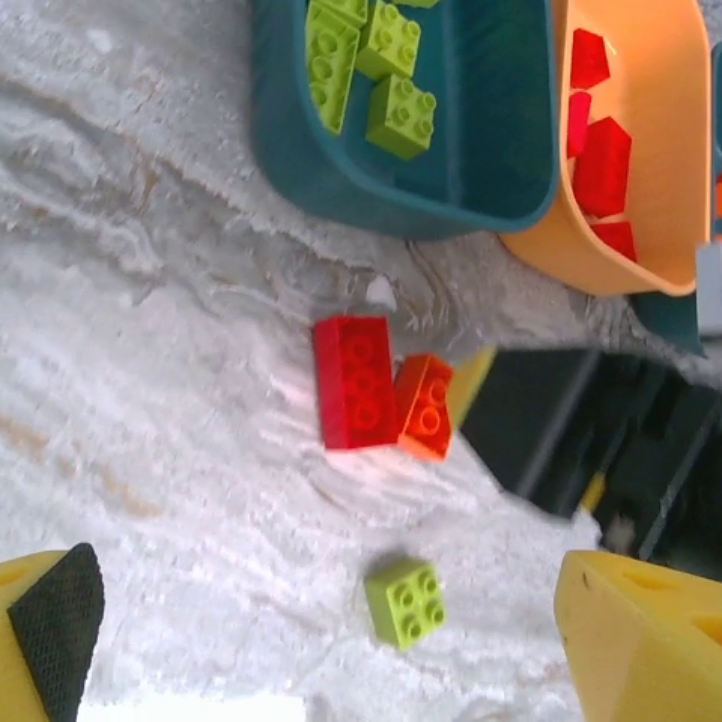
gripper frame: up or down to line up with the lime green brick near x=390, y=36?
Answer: Up.
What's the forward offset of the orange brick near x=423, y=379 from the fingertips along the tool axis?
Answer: Roughly 0.202 m.
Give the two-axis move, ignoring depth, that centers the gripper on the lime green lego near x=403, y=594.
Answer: 0.040 m right / 0.152 m down.
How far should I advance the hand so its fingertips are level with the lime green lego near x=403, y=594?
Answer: Roughly 0.140 m.
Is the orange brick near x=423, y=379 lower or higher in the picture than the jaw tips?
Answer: Higher.
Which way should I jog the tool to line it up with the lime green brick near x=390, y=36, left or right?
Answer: Right.
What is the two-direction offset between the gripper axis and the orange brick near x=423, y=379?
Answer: 0.052 m right / 0.068 m down.
